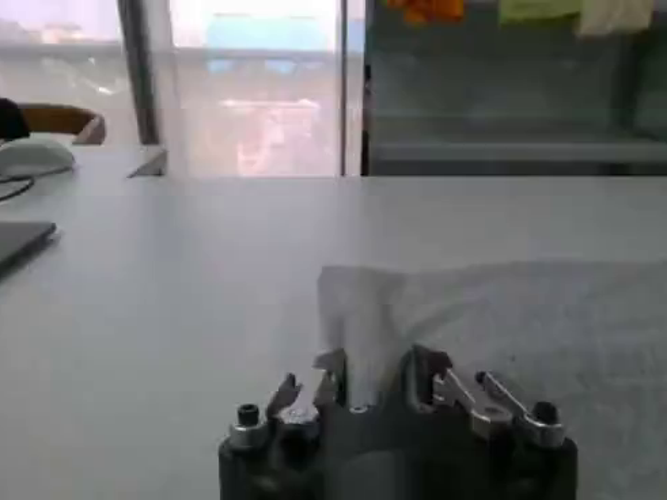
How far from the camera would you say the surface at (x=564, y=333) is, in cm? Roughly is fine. Approx. 24 cm
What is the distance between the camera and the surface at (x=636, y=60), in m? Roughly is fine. Approx. 1.38 m
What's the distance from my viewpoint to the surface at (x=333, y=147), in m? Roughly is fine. Approx. 1.68 m
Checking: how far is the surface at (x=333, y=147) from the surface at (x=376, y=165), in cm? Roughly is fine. Approx. 25 cm
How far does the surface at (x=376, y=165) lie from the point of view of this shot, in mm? Approx. 1493 mm
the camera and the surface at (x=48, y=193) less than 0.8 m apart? Yes
